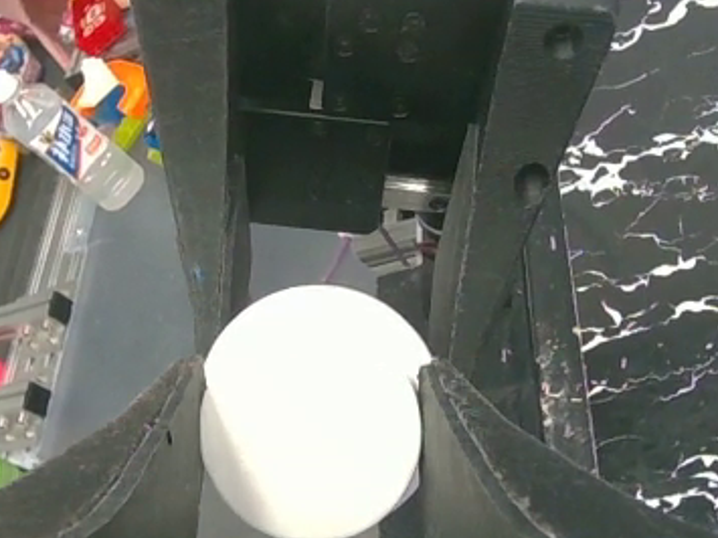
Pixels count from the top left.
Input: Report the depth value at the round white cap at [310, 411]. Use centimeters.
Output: The camera depth at the round white cap at [310, 411] is 14.2 cm.
